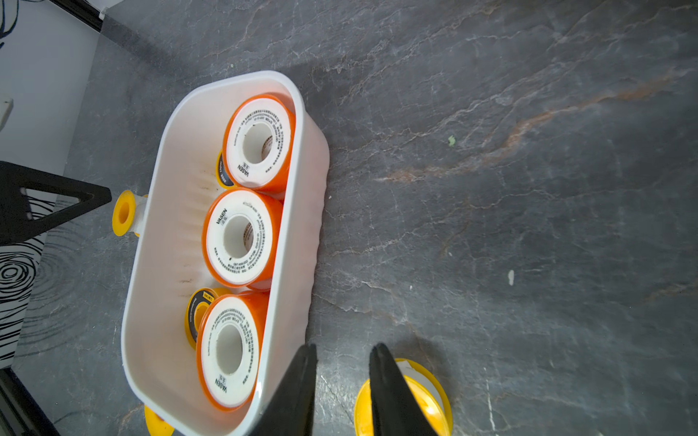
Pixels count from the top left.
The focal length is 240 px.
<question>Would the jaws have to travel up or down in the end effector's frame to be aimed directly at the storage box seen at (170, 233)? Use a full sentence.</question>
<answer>In the tool frame, the vertical direction toward the storage box seen at (170, 233) is down.</answer>
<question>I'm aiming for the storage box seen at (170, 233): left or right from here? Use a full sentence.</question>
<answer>To line up with the storage box seen at (170, 233), the gripper must shift left.</answer>
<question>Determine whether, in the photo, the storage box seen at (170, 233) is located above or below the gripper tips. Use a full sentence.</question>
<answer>In the photo, the storage box seen at (170, 233) is above the gripper tips.</answer>
